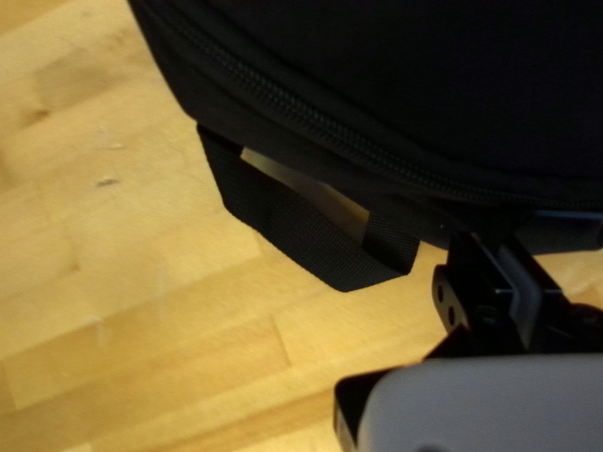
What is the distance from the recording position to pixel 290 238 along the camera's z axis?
0.200 m

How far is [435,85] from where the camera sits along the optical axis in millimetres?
116

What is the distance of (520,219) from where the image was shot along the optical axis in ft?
0.461

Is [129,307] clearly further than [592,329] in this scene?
Yes

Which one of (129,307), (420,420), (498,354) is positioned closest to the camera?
(420,420)

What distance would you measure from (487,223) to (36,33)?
254mm

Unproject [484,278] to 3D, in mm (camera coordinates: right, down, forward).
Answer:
(52, 15, 127)

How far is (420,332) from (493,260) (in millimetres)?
81

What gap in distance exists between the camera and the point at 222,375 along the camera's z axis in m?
0.218

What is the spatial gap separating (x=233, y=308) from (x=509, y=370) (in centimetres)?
15.9

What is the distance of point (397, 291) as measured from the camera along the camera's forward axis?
0.210m

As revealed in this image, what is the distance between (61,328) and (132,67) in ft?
0.470

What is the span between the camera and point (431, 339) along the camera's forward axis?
0.206m

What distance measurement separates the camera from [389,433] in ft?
0.231

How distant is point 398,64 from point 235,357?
6.31 inches

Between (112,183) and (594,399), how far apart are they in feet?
0.739

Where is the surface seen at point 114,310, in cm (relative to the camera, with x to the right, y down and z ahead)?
(-9.7, 4.4, 22.9)

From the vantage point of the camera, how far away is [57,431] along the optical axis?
0.228 m

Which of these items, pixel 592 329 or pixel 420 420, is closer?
pixel 420 420

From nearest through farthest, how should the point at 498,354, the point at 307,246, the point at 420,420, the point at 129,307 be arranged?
the point at 420,420, the point at 498,354, the point at 307,246, the point at 129,307

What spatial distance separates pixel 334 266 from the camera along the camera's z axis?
0.650 feet

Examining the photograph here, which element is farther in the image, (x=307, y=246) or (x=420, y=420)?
(x=307, y=246)

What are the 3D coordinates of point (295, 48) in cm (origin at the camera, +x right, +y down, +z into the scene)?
(-0.2, -4.3, 10.7)
